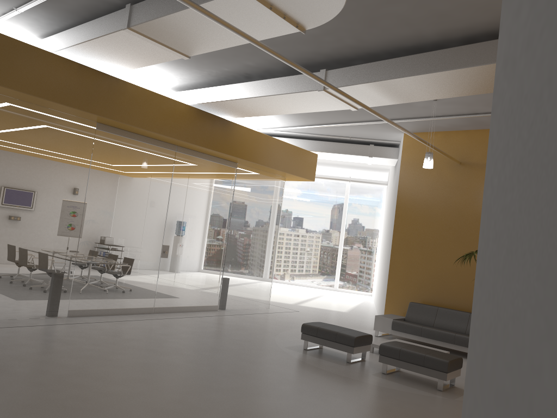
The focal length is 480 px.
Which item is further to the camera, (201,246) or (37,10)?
(201,246)

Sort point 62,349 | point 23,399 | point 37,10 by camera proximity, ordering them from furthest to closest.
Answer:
point 37,10
point 62,349
point 23,399

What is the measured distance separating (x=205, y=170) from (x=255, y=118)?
7.18ft

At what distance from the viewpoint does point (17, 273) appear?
7.32 m

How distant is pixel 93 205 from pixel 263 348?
3.73 meters

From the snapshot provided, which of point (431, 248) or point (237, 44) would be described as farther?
point (431, 248)

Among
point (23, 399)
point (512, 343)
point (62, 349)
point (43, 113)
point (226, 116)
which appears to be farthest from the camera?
point (226, 116)

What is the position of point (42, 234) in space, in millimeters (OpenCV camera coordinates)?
(-3701, 406, 7572)

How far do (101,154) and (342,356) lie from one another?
17.2ft

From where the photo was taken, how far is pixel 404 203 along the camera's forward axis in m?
10.9

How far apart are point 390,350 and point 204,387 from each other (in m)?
2.81

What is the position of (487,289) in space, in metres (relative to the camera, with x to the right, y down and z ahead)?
(1.17, 0.45, 2.71)

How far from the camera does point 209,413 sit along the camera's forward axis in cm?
452

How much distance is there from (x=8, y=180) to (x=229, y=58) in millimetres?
3836

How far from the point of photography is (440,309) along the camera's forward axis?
31.8 ft

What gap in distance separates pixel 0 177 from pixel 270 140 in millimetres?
5527

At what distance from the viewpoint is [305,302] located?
551 inches

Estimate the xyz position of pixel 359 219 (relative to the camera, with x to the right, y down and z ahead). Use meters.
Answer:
(3.22, 0.40, 19.12)

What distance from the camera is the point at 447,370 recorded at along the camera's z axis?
624 centimetres

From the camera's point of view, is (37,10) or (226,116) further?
(226,116)

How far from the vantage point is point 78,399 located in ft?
14.6

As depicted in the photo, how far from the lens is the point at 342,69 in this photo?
707cm

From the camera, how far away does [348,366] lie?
276 inches
